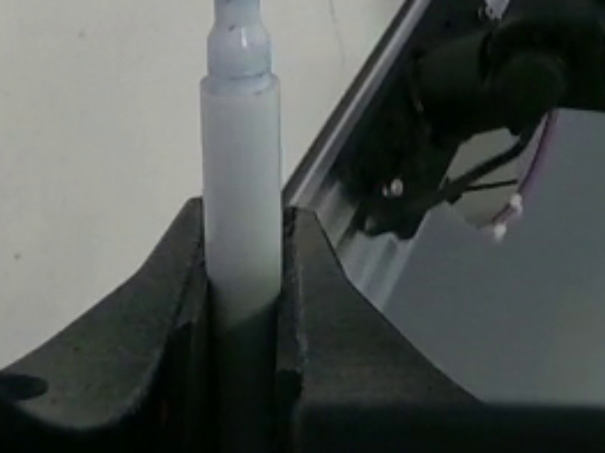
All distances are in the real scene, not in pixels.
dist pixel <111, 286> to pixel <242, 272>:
13.0 inches
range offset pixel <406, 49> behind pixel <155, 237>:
4.9 inches
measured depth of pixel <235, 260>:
4.2 inches
